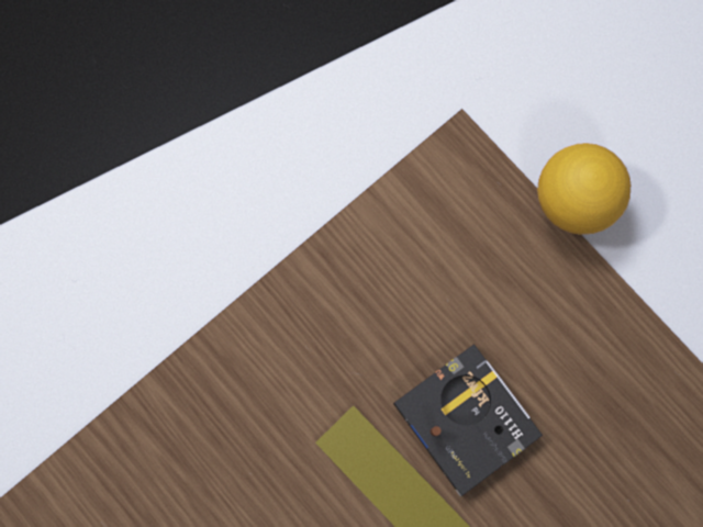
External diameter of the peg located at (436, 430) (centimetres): 0.5
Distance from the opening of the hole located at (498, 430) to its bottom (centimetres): 0.7
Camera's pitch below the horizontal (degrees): 78
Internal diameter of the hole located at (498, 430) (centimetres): 0.6
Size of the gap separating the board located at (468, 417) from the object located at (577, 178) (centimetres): 8.9
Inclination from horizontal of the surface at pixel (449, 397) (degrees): 0
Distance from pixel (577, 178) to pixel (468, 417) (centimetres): 16.0
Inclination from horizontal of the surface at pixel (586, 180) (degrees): 11
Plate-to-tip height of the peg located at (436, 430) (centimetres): 1.7
